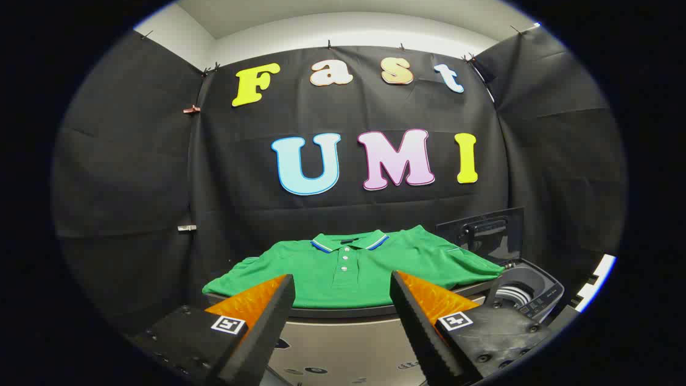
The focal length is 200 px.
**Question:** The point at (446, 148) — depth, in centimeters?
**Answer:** The depth is 90.3 centimeters.

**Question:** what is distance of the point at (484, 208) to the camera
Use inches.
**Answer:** Looks like 35.3 inches.

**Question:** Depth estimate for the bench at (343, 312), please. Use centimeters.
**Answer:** Roughly 19.3 centimeters.

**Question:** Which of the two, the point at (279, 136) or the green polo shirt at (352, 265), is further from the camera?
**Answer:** It's the point at (279, 136).

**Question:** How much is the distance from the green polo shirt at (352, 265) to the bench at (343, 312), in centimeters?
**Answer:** Looks like 10.1 centimeters.

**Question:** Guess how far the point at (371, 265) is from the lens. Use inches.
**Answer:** Somewhere near 10.9 inches.

